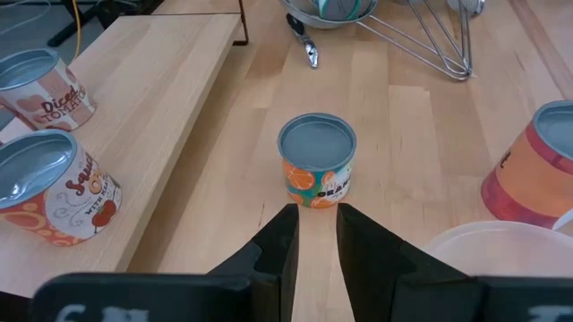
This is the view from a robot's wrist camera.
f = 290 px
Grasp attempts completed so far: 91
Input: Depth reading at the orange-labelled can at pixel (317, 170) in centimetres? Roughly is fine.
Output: 22 centimetres
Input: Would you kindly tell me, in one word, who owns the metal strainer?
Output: Unknown
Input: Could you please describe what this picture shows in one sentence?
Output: A black gripper is held above a light wooden table with several labelled food cans, a wooden shelf, a metal strainer and a pale bowl-like object on it.
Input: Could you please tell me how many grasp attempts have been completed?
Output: 91 grasp attempts
